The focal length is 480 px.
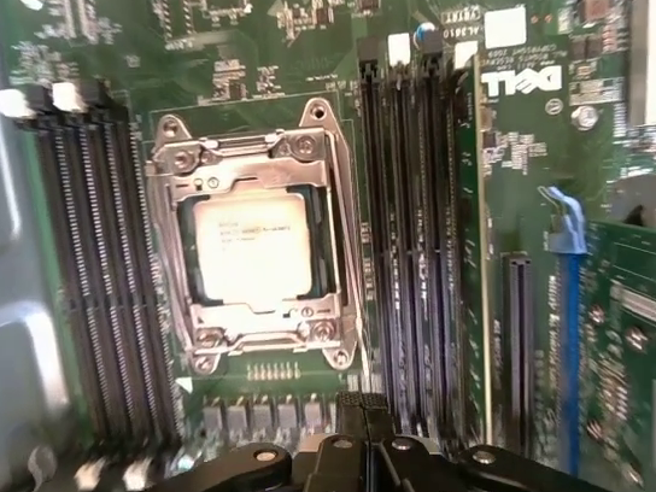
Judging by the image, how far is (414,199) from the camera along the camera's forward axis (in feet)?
0.570

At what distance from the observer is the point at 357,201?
0.579ft

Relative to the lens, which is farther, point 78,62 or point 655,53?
point 78,62

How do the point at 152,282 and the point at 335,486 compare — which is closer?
the point at 335,486

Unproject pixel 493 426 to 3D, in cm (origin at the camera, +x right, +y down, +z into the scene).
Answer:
(6.6, 7.1, 18.5)

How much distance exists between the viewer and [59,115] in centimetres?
16.9

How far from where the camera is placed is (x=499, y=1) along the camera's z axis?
6.47 inches

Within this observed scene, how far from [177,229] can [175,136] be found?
0.114 ft

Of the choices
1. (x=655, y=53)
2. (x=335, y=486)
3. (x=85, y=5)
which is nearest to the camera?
(x=335, y=486)

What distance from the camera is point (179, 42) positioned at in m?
0.175

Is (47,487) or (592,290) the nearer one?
(592,290)

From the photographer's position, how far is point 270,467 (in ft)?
0.340

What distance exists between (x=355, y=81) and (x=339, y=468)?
0.128 m

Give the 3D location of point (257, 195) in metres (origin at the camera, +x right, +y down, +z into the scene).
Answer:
(-0.026, -0.018, 0.173)

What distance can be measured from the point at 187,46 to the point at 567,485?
176 millimetres

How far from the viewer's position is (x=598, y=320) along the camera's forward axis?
15.1cm

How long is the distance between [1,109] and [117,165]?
0.156 feet

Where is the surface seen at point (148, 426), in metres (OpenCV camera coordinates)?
(-0.076, 0.076, 0.196)

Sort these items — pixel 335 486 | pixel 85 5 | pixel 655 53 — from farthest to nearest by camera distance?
pixel 85 5 → pixel 655 53 → pixel 335 486

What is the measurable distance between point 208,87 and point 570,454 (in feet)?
0.638

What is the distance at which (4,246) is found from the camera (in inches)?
6.92

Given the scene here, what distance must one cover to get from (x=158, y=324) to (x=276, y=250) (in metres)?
0.060

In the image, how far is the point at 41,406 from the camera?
0.193 metres
